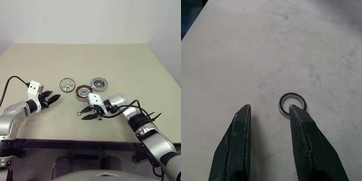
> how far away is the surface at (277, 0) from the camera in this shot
17.5 centimeters
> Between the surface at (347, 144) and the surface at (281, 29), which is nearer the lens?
the surface at (347, 144)
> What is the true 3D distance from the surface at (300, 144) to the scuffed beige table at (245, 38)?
10.3 centimeters
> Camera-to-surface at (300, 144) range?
7.9 centimeters
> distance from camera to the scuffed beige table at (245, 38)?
14.6 centimeters
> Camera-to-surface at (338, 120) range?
12.2 centimeters
